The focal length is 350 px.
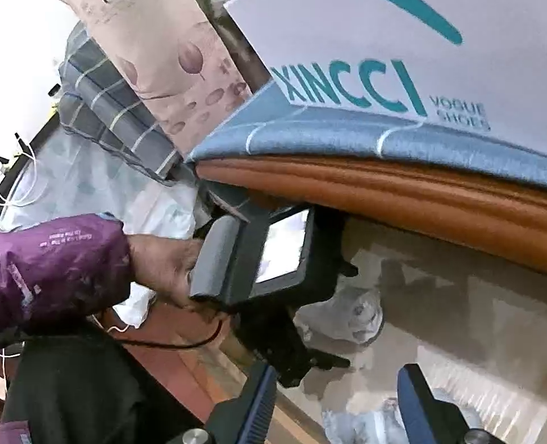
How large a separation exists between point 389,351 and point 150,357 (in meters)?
0.965

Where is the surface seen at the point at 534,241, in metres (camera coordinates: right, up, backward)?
(0.092, -0.004, -0.100)

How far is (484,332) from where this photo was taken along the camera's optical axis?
27.5 centimetres

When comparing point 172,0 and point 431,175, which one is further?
point 172,0

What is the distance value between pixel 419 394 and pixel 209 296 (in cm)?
15.5

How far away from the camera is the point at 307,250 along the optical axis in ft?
0.680

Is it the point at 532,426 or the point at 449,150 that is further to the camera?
the point at 532,426

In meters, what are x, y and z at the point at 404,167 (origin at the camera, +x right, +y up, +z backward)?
(0.058, 0.026, -0.150)

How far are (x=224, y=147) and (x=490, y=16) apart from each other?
0.226m

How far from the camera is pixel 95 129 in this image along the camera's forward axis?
3.407ft

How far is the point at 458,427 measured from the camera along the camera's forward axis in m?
0.070

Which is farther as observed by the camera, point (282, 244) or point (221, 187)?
point (221, 187)

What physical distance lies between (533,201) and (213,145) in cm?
25.8

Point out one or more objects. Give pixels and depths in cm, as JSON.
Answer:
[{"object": "floral cushion", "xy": [142, 16], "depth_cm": 66.4}, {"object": "blue checked sheet", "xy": [455, 152], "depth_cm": 13.0}, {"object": "white shoe box", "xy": [483, 39], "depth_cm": 9.0}]

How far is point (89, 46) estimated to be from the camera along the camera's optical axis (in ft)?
3.118

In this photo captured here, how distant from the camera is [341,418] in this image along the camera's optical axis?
1.001 feet

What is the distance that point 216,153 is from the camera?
295 mm

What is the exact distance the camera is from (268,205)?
43.4 cm
